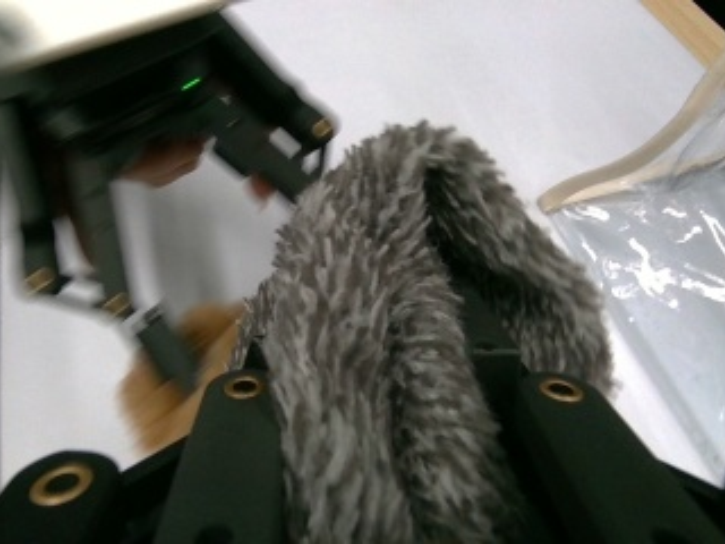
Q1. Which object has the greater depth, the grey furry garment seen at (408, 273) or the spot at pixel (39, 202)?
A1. spot at pixel (39, 202)

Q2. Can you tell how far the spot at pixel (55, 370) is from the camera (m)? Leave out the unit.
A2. 0.218

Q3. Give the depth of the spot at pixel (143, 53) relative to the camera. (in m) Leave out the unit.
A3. 0.133

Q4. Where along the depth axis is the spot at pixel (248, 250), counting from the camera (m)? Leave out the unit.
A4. 0.266

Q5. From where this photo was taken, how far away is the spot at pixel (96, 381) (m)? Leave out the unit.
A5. 0.218

